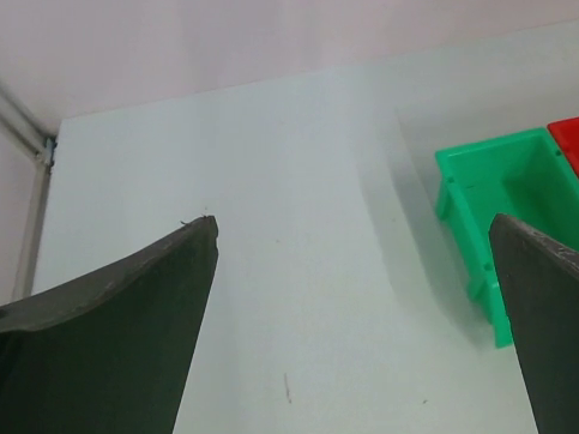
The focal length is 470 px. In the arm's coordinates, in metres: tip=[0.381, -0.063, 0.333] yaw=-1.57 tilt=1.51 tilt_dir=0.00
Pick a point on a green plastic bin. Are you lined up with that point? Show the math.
Green plastic bin: pixel (517, 174)
Where the gripper would land if it went straight down: (374, 399)
Offset right in the picture ~ 0.166 m
Offset up in the picture ~ 0.226 m
Picture right, in the arm's axes = (cos(yaw), sin(yaw)) = (cos(-1.57), sin(-1.57)) = (0.001, -1.000)
Picture up, in the arm's axes = (-sin(yaw), cos(yaw)) = (1.000, 0.001)
Move = offset right * picture right + offset up * picture up = 0.166 * (0.001, -1.000) + 0.226 * (1.000, 0.001) = (0.226, -0.166) m
Goal = tip + move = (0.381, -0.063) + (0.226, -0.166) = (0.607, -0.229) m
Length of the move = sqrt(0.226**2 + (-0.166)**2) = 0.280 m
Lined up (within 0.02 m)? 0.280 >= 0.02, so no
